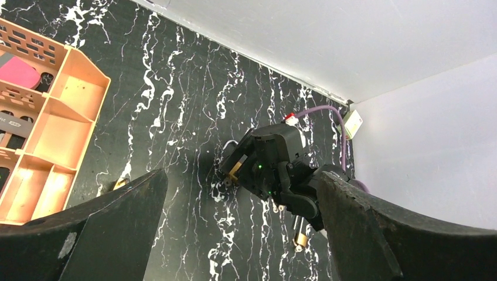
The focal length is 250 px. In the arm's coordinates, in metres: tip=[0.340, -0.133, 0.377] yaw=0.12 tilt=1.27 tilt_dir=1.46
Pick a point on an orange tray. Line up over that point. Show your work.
Orange tray: pixel (42, 165)
Spot straight below the gripper: (116, 206)
Offset right in the picture ≈ -0.110 m
Offset up in the picture ≈ 0.049 m
Picture right, in the arm's axes = (cos(yaw), sin(yaw)) = (cos(0.12), sin(0.12)) = (0.993, 0.120)
Picture up, in the arm's axes = (-sin(yaw), cos(yaw)) = (-0.120, 0.993)
Move = offset right × picture right + offset up × picture up = -0.110 × (0.993, 0.120) + 0.049 × (-0.120, 0.993) = (-0.115, 0.035) m
Target = tip + move = (0.340, -0.133) + (-0.115, 0.035) = (0.225, -0.098) m
Length of the move = √((-0.115)² + 0.035²) = 0.120 m
Lined up already (within 0.02 m)? 0.120 ≥ 0.02, so no
